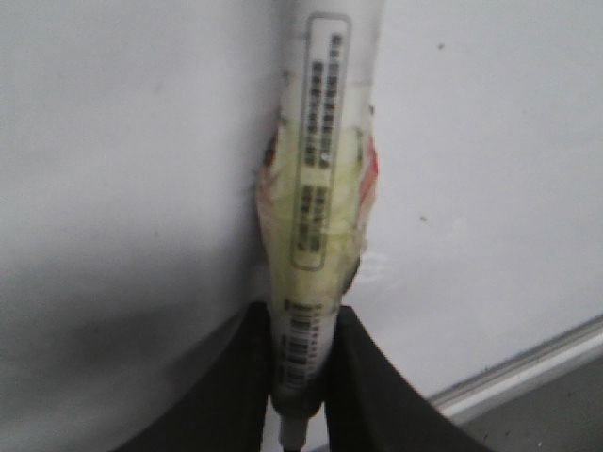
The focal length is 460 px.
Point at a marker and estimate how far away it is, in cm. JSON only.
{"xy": [318, 171], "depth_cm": 7.6}
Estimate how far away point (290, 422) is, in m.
0.10
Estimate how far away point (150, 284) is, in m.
0.11
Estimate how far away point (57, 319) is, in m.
0.10
